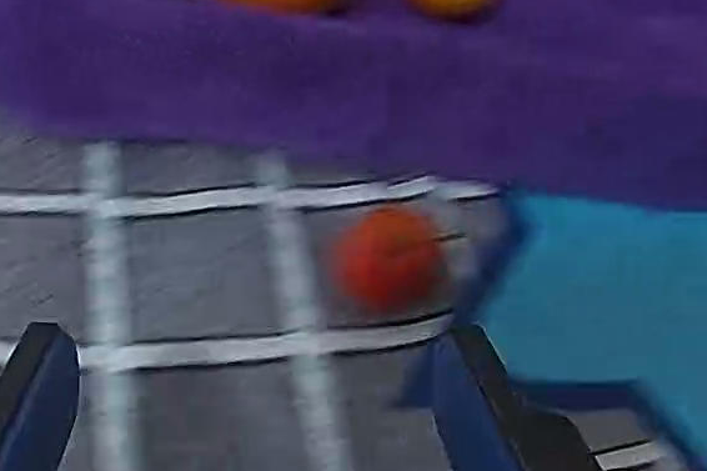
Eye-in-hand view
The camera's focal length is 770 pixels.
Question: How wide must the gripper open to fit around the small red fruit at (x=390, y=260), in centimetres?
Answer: 2.7 cm

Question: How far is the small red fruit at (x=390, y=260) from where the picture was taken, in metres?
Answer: 0.160 m

